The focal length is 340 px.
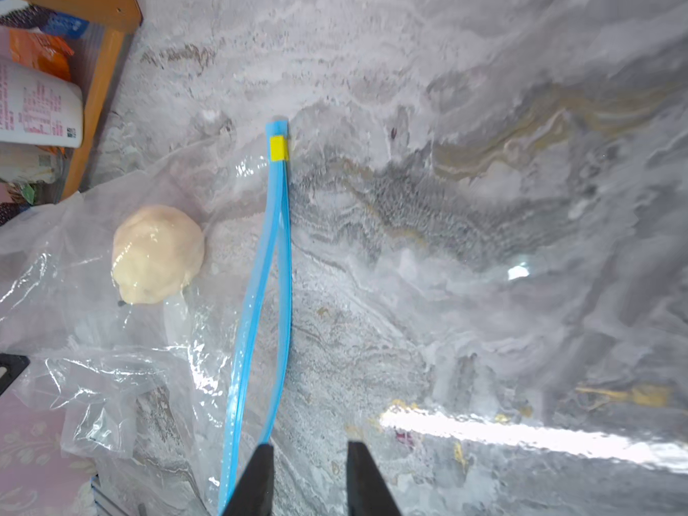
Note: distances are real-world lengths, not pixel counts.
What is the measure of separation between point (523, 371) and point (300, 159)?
159 mm

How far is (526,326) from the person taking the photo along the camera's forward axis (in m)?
0.155

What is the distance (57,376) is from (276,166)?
287 mm

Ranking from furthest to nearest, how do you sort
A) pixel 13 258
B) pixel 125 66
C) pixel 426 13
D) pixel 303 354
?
pixel 125 66, pixel 13 258, pixel 303 354, pixel 426 13

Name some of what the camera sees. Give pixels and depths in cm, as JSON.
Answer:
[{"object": "pale yellow pear", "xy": [158, 253], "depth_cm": 25.6}]

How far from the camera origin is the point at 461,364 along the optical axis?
173mm

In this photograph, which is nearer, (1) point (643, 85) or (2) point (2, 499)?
(1) point (643, 85)

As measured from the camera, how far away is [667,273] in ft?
0.423

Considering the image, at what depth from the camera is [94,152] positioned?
407 mm

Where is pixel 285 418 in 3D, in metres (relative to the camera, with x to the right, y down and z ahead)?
(-0.045, 0.113, 0.255)

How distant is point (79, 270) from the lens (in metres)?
0.270

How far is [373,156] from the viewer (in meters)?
0.187

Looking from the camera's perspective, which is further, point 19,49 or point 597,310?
point 19,49

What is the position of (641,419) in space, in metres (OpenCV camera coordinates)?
(0.108, 0.055, 0.137)

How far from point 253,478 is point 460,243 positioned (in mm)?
129

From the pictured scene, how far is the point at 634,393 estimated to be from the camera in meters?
0.137

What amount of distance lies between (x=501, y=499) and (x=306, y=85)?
22.7 centimetres

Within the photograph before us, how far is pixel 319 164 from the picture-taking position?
20.8cm
